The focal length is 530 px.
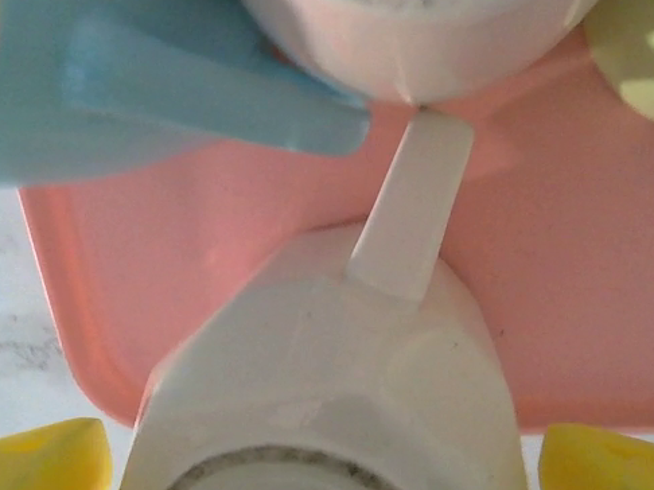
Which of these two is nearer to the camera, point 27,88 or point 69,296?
point 27,88

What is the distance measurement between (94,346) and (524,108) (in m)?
0.171

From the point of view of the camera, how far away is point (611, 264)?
0.552 ft

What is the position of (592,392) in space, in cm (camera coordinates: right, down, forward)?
(9.1, 5.1, 18.2)

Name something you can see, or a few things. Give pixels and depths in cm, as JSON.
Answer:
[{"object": "pink tray", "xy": [645, 319], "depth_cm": 17.2}]

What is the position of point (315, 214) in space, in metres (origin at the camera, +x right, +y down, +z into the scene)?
(-0.004, -0.010, 0.175)

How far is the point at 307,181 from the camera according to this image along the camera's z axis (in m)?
0.172

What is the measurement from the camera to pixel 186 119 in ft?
0.295

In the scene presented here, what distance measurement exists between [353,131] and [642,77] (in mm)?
73

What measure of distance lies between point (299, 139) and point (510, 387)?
124 millimetres

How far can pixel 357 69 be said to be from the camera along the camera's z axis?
0.266ft

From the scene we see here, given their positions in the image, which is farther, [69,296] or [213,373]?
[69,296]

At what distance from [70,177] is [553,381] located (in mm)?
163

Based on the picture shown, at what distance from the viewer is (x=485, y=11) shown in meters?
0.060

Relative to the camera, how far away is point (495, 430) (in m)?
0.086

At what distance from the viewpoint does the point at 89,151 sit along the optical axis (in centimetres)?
9.2

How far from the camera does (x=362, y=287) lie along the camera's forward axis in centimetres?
9.2

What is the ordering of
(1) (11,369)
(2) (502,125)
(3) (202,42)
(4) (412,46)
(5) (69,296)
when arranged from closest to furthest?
(4) (412,46) < (3) (202,42) < (2) (502,125) < (5) (69,296) < (1) (11,369)
